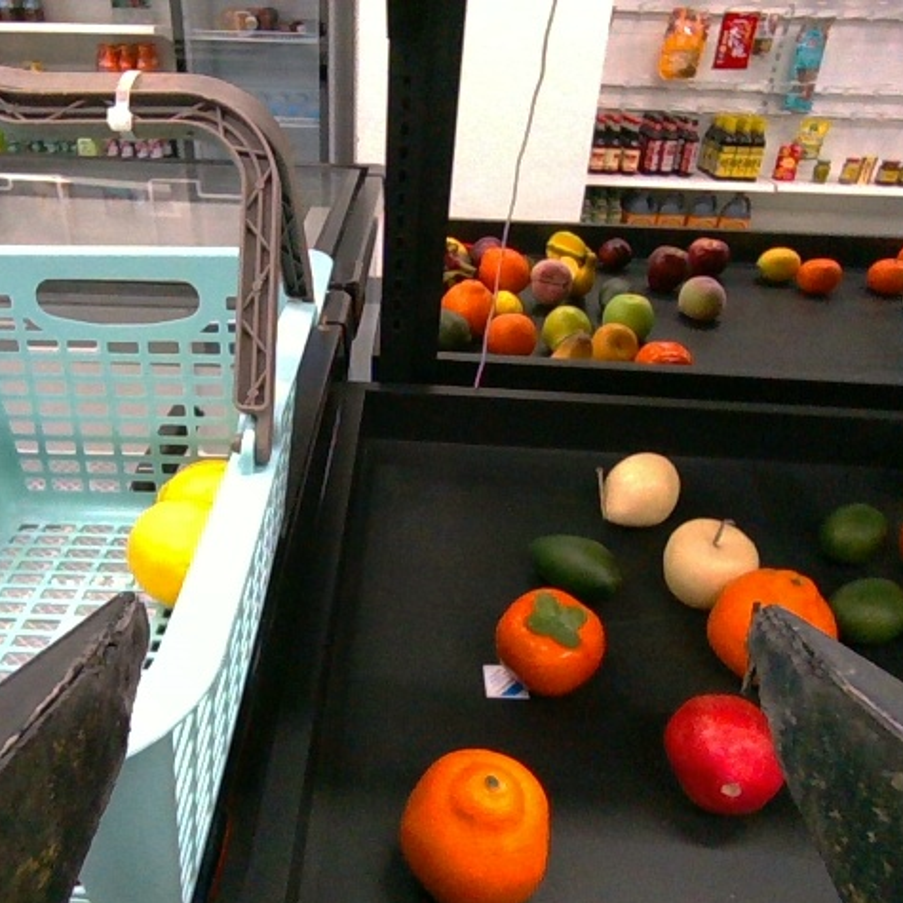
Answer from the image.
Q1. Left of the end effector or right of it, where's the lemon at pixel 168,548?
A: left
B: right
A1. A

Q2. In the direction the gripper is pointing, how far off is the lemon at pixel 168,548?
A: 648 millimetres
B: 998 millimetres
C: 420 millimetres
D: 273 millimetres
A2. D

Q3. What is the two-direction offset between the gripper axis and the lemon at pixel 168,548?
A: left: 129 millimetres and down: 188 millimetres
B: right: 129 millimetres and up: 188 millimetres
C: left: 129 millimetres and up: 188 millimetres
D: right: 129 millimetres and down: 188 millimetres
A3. A

